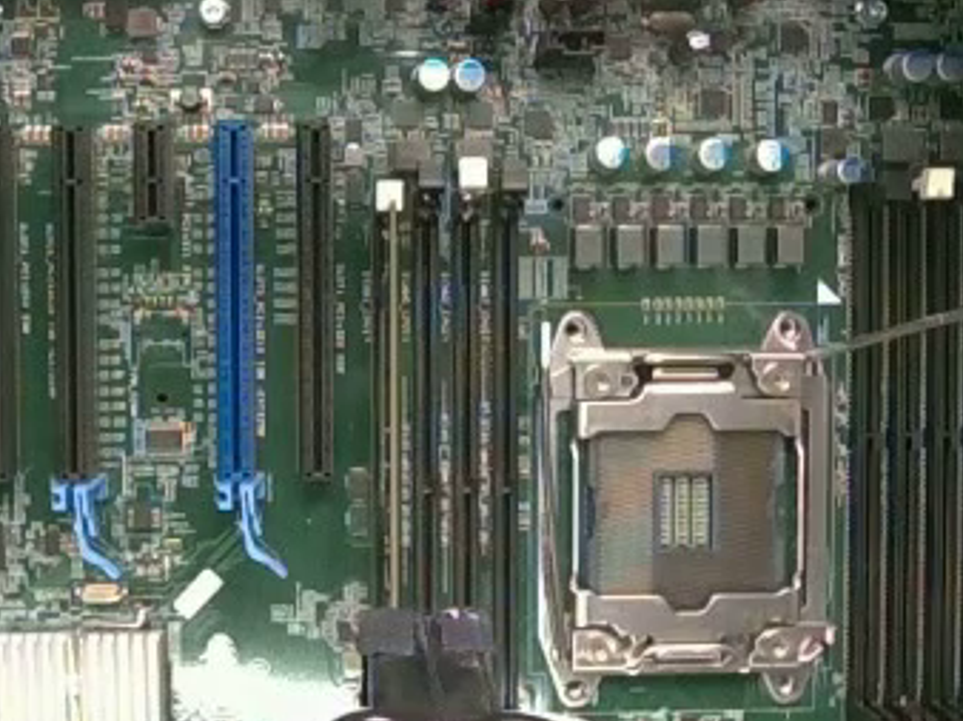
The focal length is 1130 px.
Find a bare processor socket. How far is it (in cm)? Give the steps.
Pixel: (676, 497)
Edge pixels: (681, 350), (686, 672)
Size in the image = sqrt((686 - 681)^2 + (672 - 350)^2) = 322 px
Physical size: about 8.3 cm
Distance from the camera = focal length * physical size / size in the image = 1130 * 8.3 / 322 = 29.1 cm
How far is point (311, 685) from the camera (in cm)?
29.2
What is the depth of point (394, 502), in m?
0.290
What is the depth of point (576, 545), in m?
0.287
